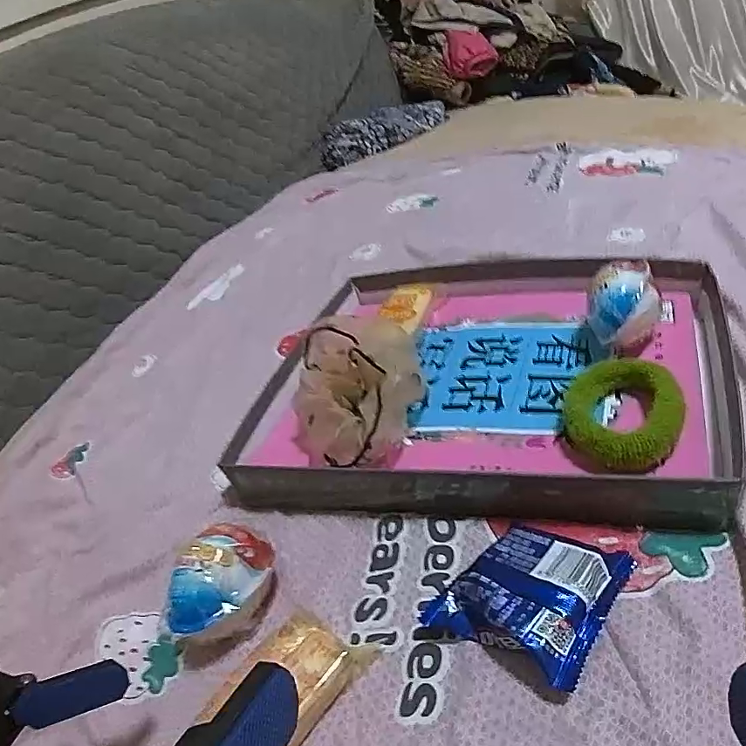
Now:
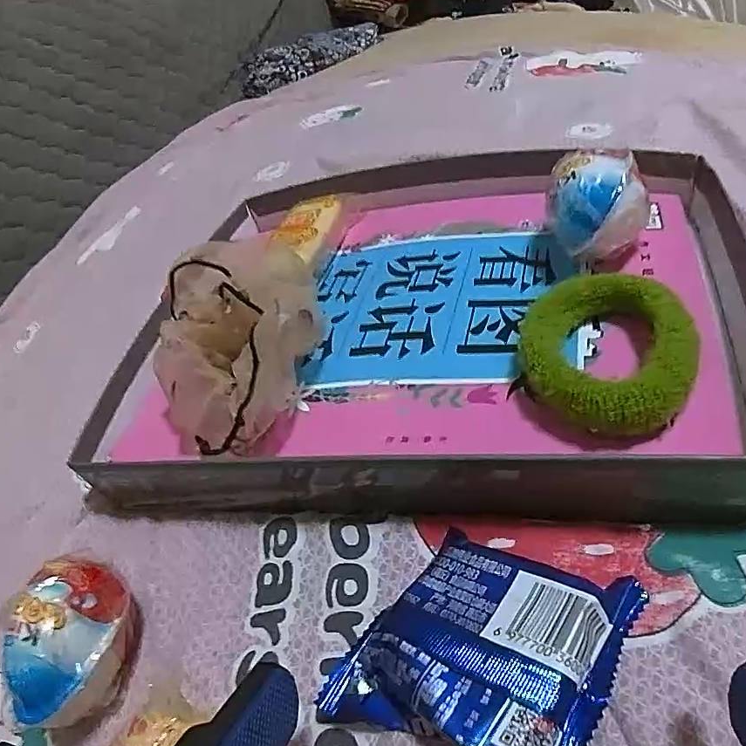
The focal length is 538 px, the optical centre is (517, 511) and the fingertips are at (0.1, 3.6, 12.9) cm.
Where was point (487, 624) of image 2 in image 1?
[533, 569]
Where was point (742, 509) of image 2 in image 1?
[708, 518]
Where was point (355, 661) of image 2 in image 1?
[445, 596]
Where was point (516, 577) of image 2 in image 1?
[553, 544]
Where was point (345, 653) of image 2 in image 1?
[436, 596]
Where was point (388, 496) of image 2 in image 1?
[470, 502]
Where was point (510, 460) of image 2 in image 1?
[554, 478]
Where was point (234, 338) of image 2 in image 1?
[357, 388]
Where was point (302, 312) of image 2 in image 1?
[413, 375]
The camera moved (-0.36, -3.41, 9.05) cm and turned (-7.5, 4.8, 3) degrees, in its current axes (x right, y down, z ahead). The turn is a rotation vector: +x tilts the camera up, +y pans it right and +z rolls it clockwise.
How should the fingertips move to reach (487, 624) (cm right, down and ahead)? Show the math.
Match in image 1: (533, 569)
Lens distortion: small
Corrected for the turn = (533, 569) rotated by (7.5, -4.8, -3) degrees = (489, 499)
Disparity in y = 499 - 624 = -125 px
Pixels from centre = 499 - 511 = -12 px
Depth = (focal length × move down - pixels from centre × move ahead) / disparity = (538 × (-3.41) - (-12) × 9.05) / (-125) = (-1834.58 - (-108.6)) / (-125) = -1725.98 / (-125) = 13.8 cm
Right of the camera = (x - centre x) × depth / focal length = (487 - 517) × 13.8 / 538 = -0.8 cm
Down from the camera = (y - centre y) × depth / focal length = (624 - 511) × 13.8 / 538 = 2.9 cm
From the fingertips = (right, down, depth) - fingertips = (-0.8, 2.9, 13.8) - (0.1, 3.6, 12.9) = (-0.9, -0.7, 0.9) cm
Between the fingers? maybe
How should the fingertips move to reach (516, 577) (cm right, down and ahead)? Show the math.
Match in image 1: (553, 544)
Lens distortion: small
Corrected for the turn = (553, 544) rotated by (7.5, -4.8, -3) degrees = (508, 473)
Disparity in y = 473 - 577 = -104 px
Pixels from centre = 473 - 511 = -38 px
Depth = (focal length × move down - pixels from centre × move ahead) / disparity = (538 × (-3.41) - (-38) × 9.05) / (-104) = (-1834.58 - (-343.9)) / (-104) = -1490.68 / (-104) = 14.3 cm
Right of the camera = (x - centre x) × depth / focal length = (516 - 517) × 14.3 / 538 = 0.0 cm
Down from the camera = (y - centre y) × depth / focal length = (577 - 511) × 14.3 / 538 = 1.8 cm
From the fingertips = (right, down, depth) - fingertips = (0.0, 1.8, 14.3) - (0.1, 3.6, 12.9) = (-0.1, -1.8, 1.4) cm
Between the fingers? no
